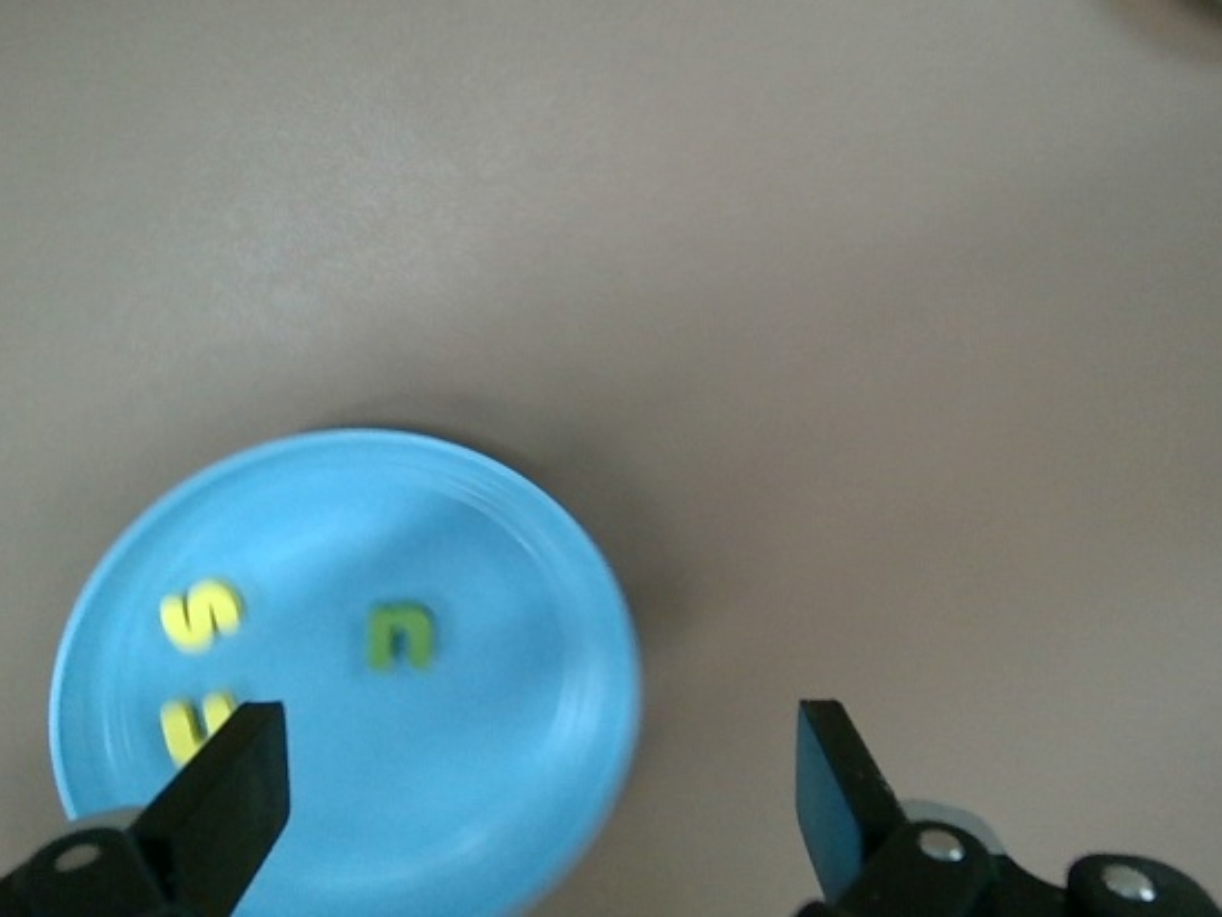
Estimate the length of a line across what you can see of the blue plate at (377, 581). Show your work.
Real size ~ 19.5 cm
Opposite edges: (56, 673), (636, 673)
Size in the image = 636 - 56 = 580 px
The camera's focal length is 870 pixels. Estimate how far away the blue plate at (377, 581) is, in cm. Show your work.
Distance from the camera = focal length * real size / size in the image = 870 * 19.5 / 580 = 29.2 cm
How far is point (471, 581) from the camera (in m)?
0.322
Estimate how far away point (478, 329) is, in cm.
32.1
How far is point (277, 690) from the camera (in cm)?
31.0
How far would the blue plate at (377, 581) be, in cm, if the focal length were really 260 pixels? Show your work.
Distance from the camera = focal length * real size / size in the image = 260 * 19.5 / 580 = 8.7 cm
